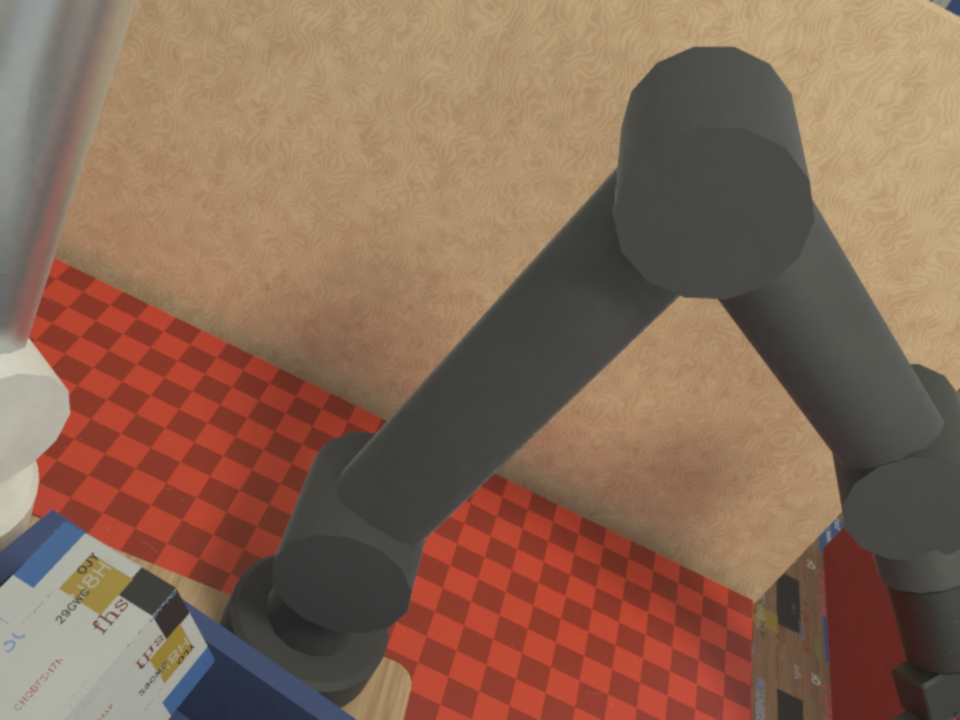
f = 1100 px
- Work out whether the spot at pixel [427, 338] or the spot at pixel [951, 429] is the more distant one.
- The spot at pixel [427, 338].
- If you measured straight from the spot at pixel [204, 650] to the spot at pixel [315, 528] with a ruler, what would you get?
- 9.6 centimetres.
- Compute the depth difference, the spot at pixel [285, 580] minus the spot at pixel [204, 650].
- 9.5 centimetres.
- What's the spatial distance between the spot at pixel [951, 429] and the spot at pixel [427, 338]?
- 40.0 centimetres.
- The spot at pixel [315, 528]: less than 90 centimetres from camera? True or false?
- True.
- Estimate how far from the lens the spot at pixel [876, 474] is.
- 59.2 centimetres.
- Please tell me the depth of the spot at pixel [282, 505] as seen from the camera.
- 78.8 centimetres.
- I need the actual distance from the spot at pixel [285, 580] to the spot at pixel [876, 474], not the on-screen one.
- 32.7 centimetres.
